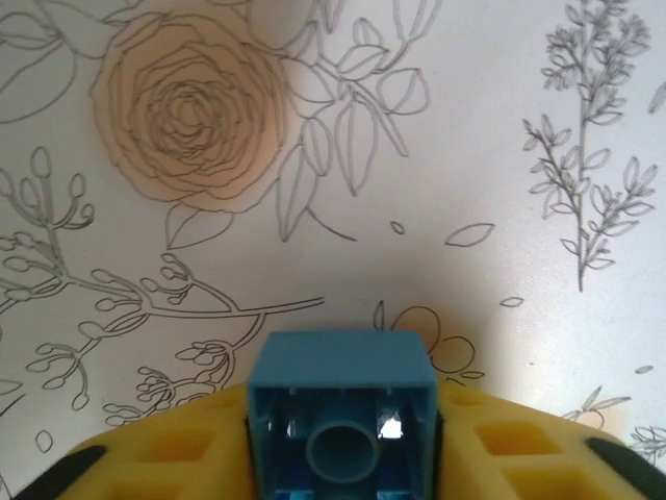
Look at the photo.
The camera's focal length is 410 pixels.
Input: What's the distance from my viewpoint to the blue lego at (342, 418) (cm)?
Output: Estimated at 7.0 cm.
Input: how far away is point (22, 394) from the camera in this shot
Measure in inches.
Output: About 3.8 in from the camera.
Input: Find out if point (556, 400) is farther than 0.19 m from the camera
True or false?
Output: False.
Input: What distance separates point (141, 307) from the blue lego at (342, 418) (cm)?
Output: Looks like 5.2 cm.
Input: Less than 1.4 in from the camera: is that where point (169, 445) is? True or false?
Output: False.
